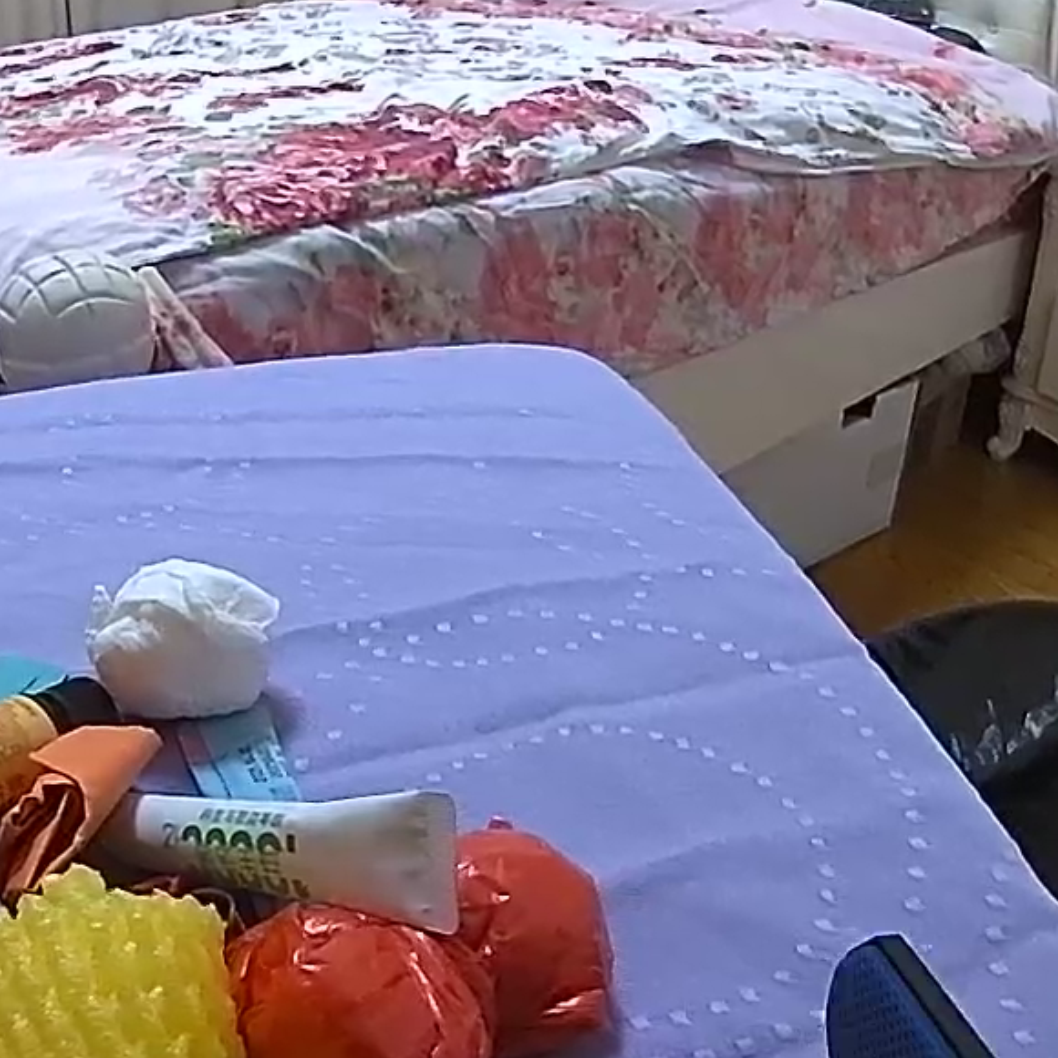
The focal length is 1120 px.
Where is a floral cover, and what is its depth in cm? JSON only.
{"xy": [396, 141], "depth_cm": 81.3}
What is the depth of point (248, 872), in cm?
20.8
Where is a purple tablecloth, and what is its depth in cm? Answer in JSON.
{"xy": [540, 560], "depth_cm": 32.7}
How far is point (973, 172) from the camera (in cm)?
124.6
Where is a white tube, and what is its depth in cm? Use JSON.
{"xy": [292, 841], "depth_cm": 19.9}
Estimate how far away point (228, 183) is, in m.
0.702
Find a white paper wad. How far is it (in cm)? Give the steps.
Location: (174, 630)
Endpoints: (85, 627), (268, 655)
Span in pixels = √((268 - 85)² + (655 - 627)²) = 185 px
Physical span ≈ 4.4 cm
Distance from the camera = focal length · physical span / span in pixels = 1120 · 4.4 / 185 = 26.6 cm
